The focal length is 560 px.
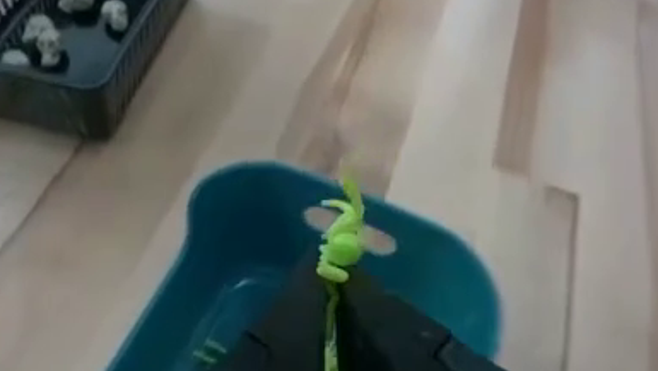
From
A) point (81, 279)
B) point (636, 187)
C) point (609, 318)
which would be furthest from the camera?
point (636, 187)

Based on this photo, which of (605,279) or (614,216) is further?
(614,216)

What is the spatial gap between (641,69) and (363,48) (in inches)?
6.48

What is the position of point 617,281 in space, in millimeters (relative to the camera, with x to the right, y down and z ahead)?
(124, 42, 250)

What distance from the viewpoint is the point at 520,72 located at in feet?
1.06

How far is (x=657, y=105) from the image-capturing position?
1.054 ft

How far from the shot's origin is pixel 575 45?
0.34 meters

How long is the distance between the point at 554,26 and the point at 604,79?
0.05 metres

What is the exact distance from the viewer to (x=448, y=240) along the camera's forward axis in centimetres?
18.0

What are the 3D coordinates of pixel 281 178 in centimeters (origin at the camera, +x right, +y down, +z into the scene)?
(-1.7, -0.2, 18.7)

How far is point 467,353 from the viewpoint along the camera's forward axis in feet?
0.23

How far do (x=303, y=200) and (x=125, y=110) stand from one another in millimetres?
125

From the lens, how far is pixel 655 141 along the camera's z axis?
11.99 inches

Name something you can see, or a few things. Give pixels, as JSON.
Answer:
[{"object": "green spider", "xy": [339, 236]}]

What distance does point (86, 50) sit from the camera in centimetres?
28.3

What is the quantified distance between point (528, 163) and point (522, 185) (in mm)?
15

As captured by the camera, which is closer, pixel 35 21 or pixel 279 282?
pixel 279 282

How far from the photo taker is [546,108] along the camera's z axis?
308 mm
